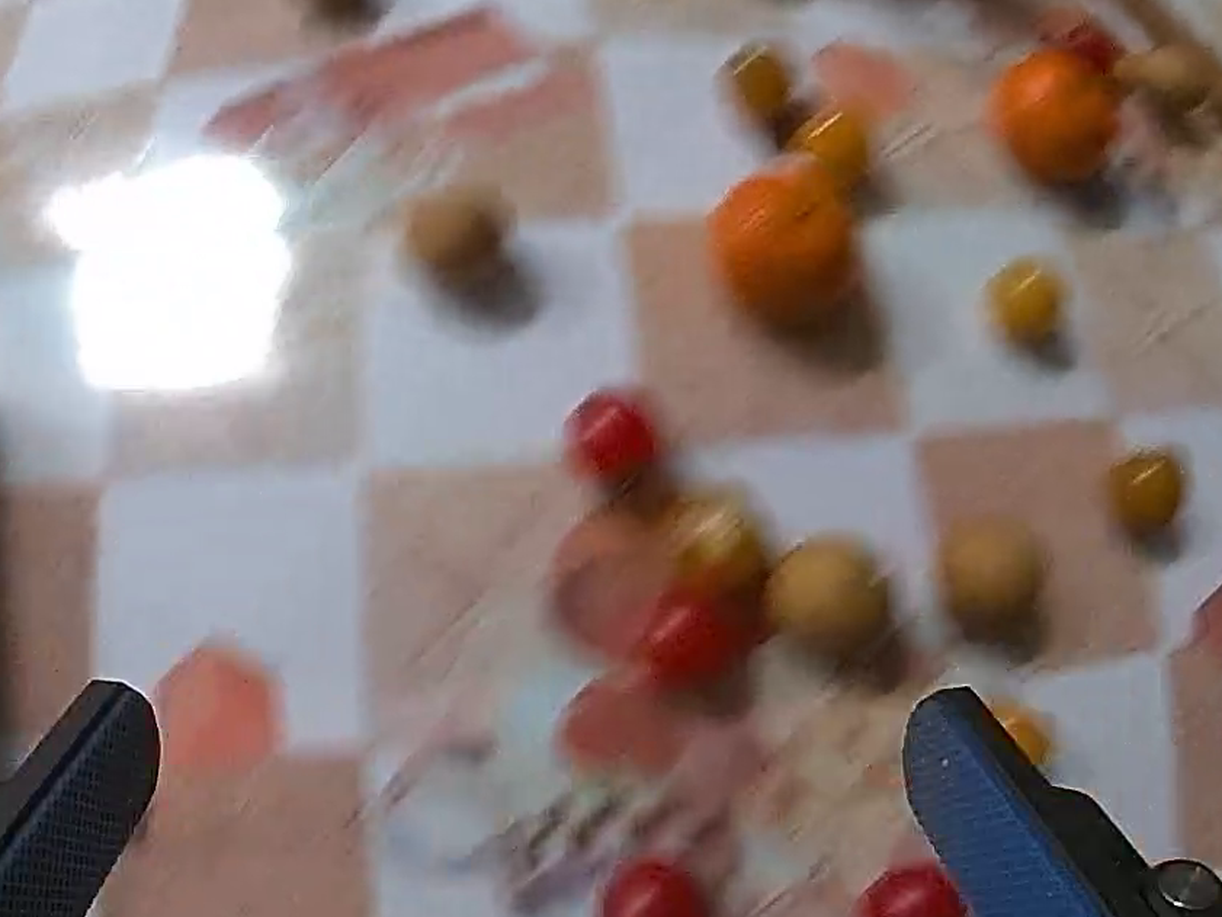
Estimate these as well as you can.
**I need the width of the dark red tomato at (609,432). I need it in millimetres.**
19 millimetres or so.

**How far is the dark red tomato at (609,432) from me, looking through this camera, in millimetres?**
It's roughly 186 millimetres from the lens.

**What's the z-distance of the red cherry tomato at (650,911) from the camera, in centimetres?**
About 15.3 centimetres from the camera.

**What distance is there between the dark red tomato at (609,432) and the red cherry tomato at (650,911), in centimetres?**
Around 9.8 centimetres.

